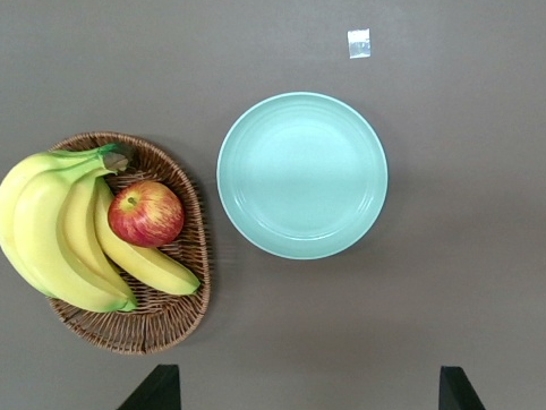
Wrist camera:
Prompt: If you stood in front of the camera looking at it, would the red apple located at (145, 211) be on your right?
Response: yes

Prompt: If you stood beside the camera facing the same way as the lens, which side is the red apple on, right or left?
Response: left

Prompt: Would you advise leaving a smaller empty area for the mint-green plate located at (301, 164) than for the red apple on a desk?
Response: no

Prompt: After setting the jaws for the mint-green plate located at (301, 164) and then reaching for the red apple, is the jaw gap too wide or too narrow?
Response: too wide

